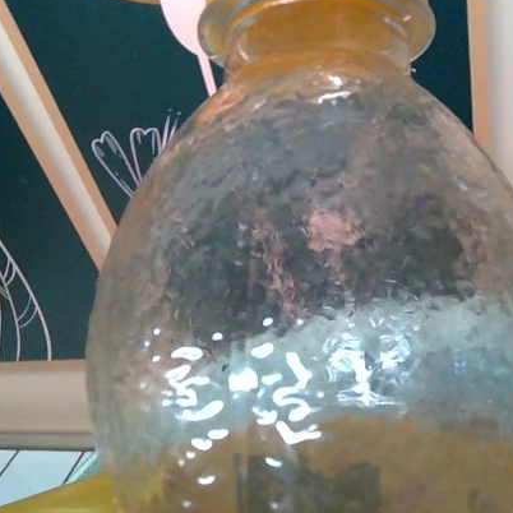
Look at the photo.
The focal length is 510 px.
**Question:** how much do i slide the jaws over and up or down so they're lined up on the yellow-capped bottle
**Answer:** 0.1 in to the left / 1.3 in up

